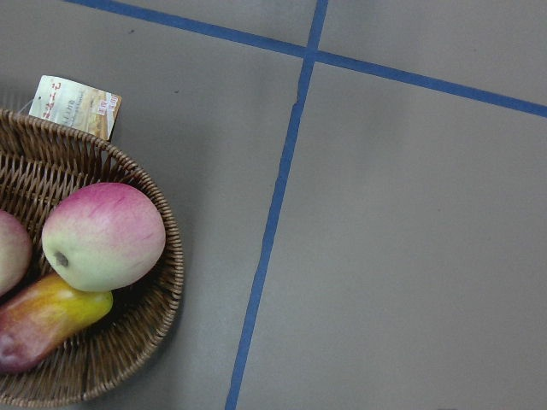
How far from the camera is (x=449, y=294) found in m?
0.376

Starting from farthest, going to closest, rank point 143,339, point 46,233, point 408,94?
point 408,94 → point 143,339 → point 46,233

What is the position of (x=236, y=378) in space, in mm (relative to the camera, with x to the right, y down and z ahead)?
(-36, 165, 373)

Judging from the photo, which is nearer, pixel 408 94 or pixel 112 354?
pixel 112 354

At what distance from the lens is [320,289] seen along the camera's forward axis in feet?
1.215

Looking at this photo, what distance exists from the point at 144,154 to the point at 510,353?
39.5cm

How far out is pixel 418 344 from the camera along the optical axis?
0.378 meters

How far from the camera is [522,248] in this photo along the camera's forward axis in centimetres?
37.5

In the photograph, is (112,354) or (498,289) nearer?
(112,354)

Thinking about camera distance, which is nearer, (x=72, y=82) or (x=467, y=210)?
(x=72, y=82)

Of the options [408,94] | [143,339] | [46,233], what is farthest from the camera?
[408,94]

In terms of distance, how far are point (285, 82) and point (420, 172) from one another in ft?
0.490

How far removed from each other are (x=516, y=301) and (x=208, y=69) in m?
0.363

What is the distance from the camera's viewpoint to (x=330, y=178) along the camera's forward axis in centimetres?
36.3

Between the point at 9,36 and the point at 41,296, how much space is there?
22.9cm

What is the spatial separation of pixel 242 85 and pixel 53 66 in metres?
0.167

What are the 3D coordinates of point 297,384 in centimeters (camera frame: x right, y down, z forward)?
(2.1, 17.2, 37.5)

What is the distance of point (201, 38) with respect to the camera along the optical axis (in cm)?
35.1

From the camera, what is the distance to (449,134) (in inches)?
14.38

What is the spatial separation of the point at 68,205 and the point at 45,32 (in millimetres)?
176

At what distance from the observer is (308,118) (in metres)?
0.359

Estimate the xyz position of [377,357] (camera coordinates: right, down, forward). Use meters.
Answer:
(0.098, 0.147, 0.377)

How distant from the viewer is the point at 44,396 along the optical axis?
320mm
